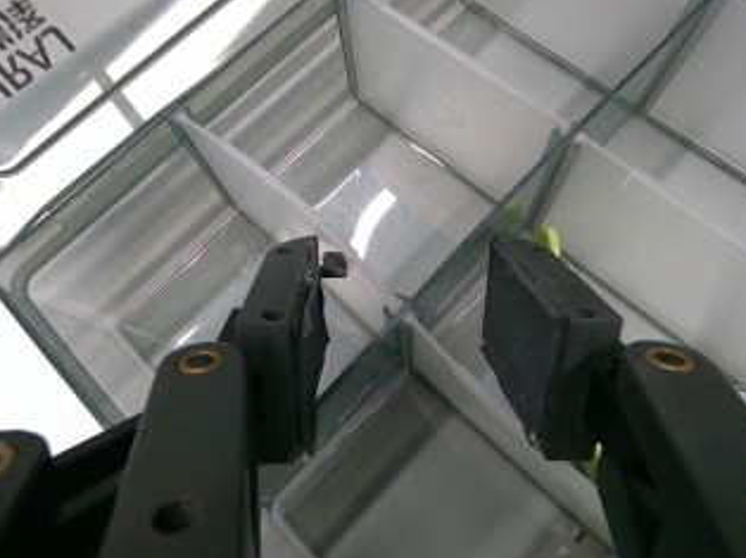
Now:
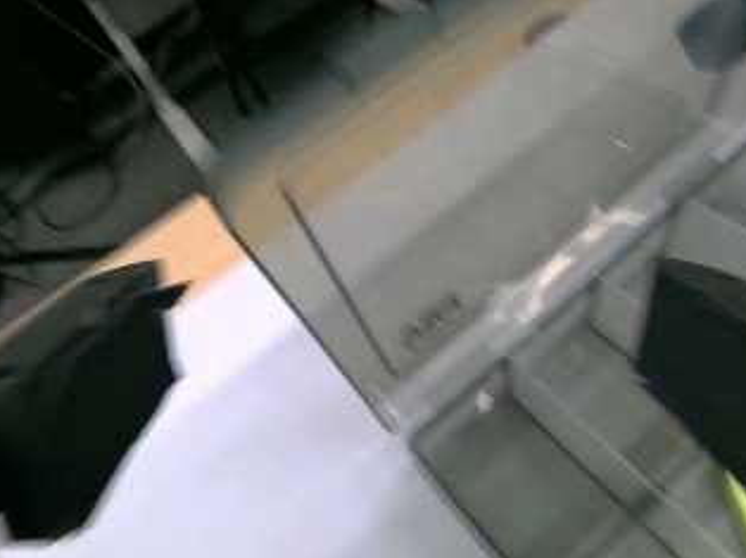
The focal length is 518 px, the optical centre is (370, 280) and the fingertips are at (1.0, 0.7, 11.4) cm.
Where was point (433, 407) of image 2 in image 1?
[51, 213]
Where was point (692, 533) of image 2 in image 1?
[444, 366]
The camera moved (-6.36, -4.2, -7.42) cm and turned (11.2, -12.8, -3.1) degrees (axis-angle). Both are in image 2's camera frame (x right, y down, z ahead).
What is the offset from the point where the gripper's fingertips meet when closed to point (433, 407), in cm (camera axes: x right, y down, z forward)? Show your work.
Match in image 1: (51, 213)
Lens distortion: small
Corrected for the turn = (51, 213) rotated by (-11.2, 12.8, 3.1) degrees = (196, 304)
Shift in x = 196 - 433 = -237 px
Pixels from centre = 196 - 370 = -174 px
Depth = (focal length * move right - pixels from centre * move ahead) / shift = (518 * (-6.36) - (-174) * (-7.42)) / (-237) = (-3294.48 - 1291.08) / (-237) = -4585.56 / (-237) = 19.3 cm
Right of the camera = (x - centre x) * depth / focal length = (433 - 370) * 19.3 / 518 = 2.3 cm
Down from the camera = (y - centre y) * depth / focal length = (407 - 280) * 19.3 / 518 = 4.7 cm
Offset = (right, down, depth) - fingertips = (2.3, 4.7, 19.3) - (1.0, 0.7, 11.4) = (1.3, 4.0, 7.9) cm
Would the fingertips close on that exact spot? no
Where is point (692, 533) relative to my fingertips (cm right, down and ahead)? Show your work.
Match in image 1: (444, 366)
Lens distortion: small
Corrected for the turn = (444, 366) rotated by (-11.2, 12.8, 3.1) degrees = (568, 492)
Shift in x = 568 - 692 = -124 px
Pixels from centre = 568 - 370 = 198 px
Depth = (focal length * move right - pixels from centre * move ahead) / shift = (518 * (-6.36) - 198 * (-7.42)) / (-124) = (-3294.48 - (-1469.16)) / (-124) = -1825.32 / (-124) = 14.7 cm
Right of the camera = (x - centre x) * depth / focal length = (692 - 370) * 14.7 / 518 = 9.1 cm
Down from the camera = (y - centre y) * depth / focal length = (533 - 280) * 14.7 / 518 = 7.2 cm
Offset = (right, down, depth) - fingertips = (9.1, 7.2, 14.7) - (1.0, 0.7, 11.4) = (8.1, 6.5, 3.3) cm
Would the fingertips close on that exact spot? no
